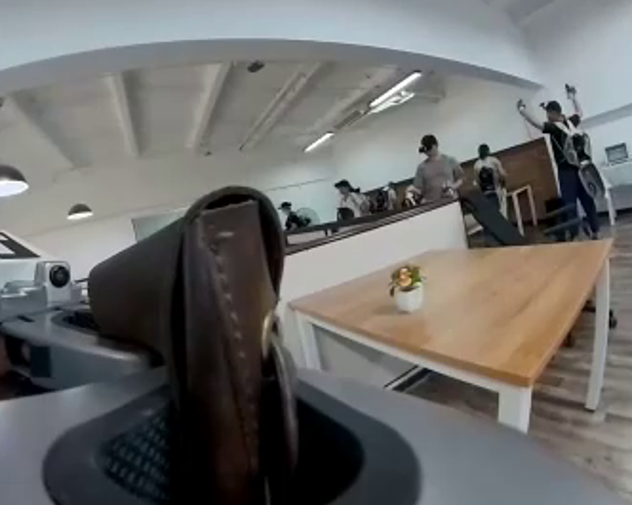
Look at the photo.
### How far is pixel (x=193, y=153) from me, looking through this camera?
Approx. 5.78 m

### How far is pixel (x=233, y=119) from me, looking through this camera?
Approx. 5.52 m

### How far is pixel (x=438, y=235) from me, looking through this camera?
Approx. 1.91 m

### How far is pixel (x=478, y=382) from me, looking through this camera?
Approx. 0.57 m

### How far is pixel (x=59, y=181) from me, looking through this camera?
Approx. 4.31 m

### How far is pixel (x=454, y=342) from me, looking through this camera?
Approx. 0.68 m

